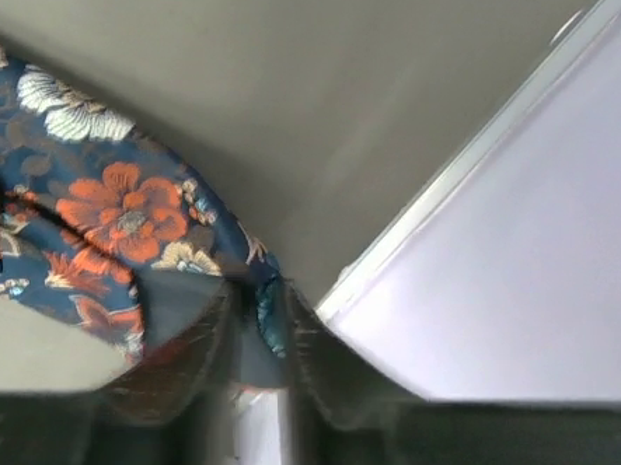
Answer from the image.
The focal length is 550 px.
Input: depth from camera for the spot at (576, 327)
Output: Approximately 8.0 inches
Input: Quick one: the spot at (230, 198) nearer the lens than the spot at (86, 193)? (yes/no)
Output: No
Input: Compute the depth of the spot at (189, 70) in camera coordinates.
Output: Approximately 5.2 inches
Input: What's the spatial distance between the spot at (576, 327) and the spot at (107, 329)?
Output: Approximately 6.4 inches
